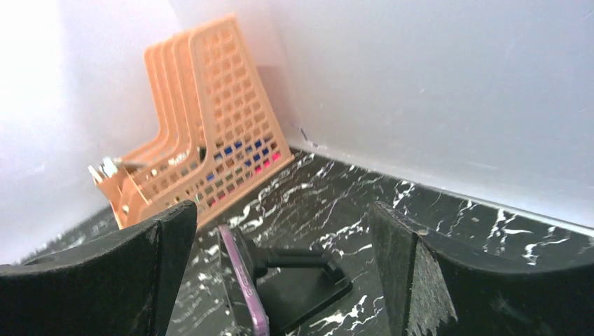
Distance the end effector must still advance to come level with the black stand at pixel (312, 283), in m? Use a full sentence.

Projected onto the approach axis, the distance from the fingertips to the black stand at pixel (312, 283) comes to 0.039 metres.

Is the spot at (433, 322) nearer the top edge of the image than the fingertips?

No.

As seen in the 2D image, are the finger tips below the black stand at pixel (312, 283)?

No.

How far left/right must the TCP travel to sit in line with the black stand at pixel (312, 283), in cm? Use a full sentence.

With respect to the gripper tips, the lateral displacement of the black stand at pixel (312, 283) is 2.5 centimetres to the right.

